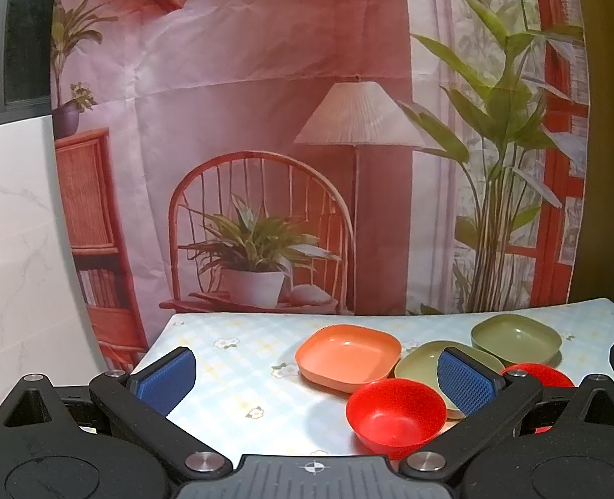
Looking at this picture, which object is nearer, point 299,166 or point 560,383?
point 560,383

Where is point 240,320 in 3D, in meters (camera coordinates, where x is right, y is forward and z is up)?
(-0.132, 0.722, -0.139)

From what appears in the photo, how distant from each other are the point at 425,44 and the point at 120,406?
72.6 centimetres

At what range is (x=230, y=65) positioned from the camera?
671 millimetres

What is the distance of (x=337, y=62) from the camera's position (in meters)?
0.642

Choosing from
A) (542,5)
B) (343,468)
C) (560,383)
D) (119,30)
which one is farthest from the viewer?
(119,30)

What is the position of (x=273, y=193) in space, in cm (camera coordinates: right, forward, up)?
(-6.6, 74.6, 11.3)

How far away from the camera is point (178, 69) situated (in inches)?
26.99

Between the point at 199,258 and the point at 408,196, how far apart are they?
47.0 centimetres

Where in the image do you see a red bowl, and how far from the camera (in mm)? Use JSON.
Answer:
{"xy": [395, 415], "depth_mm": 436}

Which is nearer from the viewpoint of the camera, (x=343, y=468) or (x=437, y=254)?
(x=343, y=468)

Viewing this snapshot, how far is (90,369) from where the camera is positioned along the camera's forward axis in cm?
105.5

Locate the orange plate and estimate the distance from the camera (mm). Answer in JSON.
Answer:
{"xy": [347, 358], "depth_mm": 575}

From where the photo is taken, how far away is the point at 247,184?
748 mm

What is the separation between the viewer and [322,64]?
2.123ft

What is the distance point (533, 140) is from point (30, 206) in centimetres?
125.7

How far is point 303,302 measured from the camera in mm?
816

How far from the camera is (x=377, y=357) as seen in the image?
22.46 inches

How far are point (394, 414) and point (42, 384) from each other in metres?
0.438
